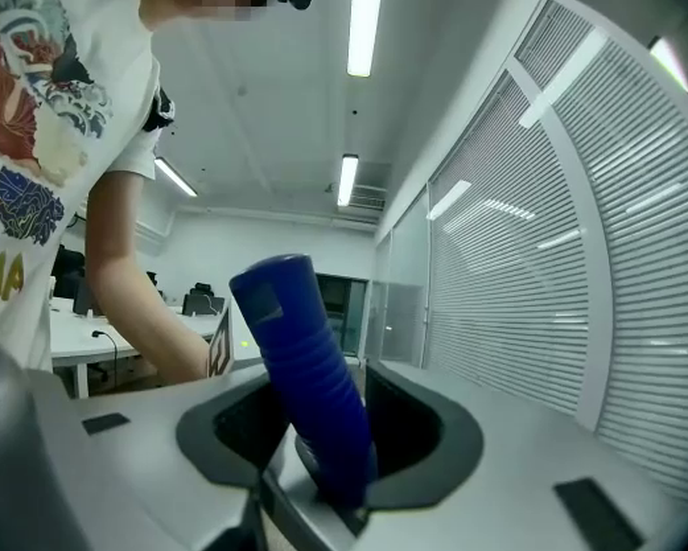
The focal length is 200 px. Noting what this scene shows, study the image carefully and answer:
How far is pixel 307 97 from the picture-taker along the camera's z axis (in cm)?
213.2

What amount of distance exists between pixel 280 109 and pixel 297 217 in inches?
96.49

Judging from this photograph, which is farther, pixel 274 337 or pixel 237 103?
pixel 237 103

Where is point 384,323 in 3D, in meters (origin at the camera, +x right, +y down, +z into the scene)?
(0.644, 0.748, 3.074)

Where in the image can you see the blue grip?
[304,364]

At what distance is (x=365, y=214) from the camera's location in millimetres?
4521

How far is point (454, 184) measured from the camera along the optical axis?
59.12 inches

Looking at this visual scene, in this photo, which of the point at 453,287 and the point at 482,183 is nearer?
the point at 482,183

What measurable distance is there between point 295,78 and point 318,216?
2921 mm

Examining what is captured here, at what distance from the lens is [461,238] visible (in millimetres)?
1365

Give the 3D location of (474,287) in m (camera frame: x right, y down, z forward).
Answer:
(0.824, 0.086, 1.145)

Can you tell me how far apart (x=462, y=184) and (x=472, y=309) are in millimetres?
978

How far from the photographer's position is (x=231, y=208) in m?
4.314

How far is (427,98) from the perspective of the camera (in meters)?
1.922

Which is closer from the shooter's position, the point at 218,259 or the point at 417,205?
the point at 417,205

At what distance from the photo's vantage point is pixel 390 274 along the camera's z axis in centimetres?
321.5

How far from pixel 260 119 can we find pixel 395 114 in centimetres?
213.1

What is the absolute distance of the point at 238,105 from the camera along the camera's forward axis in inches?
84.48
